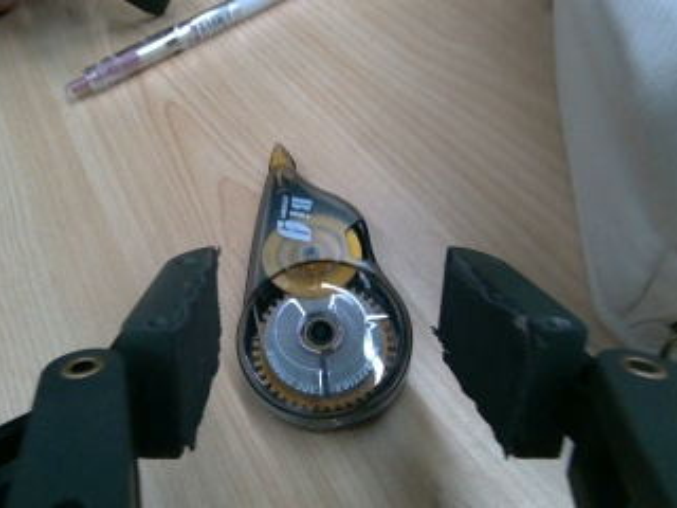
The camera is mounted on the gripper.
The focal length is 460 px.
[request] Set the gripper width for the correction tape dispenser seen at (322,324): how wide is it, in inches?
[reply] around 1.8 in
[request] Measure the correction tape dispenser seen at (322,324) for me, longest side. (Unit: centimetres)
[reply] around 6.9 cm
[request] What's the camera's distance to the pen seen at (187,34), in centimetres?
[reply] around 22.8 cm
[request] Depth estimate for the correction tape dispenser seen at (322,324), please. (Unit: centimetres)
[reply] around 13.0 cm
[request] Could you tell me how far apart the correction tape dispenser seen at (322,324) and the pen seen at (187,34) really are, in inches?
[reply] around 6.8 in
